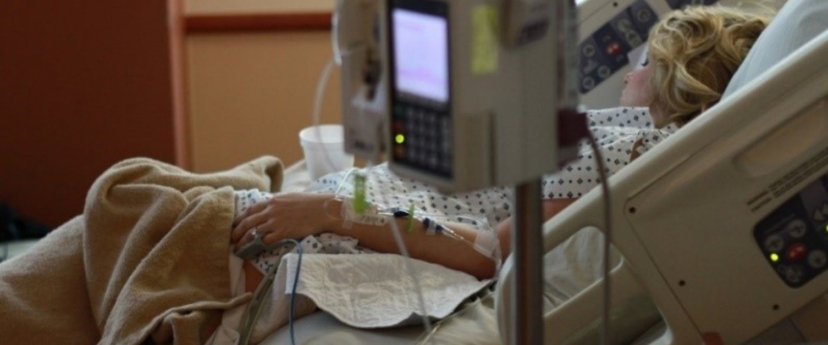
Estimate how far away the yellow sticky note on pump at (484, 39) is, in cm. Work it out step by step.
Opposite edges: (485, 3), (484, 74)
Physical span ≈ 6.9 cm
Span in pixels = √((485 - 484)² + (74 - 3)²) = 71 px
Focal length ≈ 1260 px
Distance = focal length × physical span / span in pixels = 1260 × 6.9 / 71 = 122.5 cm
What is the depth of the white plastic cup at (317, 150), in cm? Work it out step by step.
Opposite edges: (317, 125), (333, 172)
Physical span ≈ 11.2 cm
Span in pixels = √((333 - 317)² + (172 - 125)²) = 50 px
Distance = focal length × physical span / span in pixels = 1260 × 11.2 / 50 = 282.2 cm
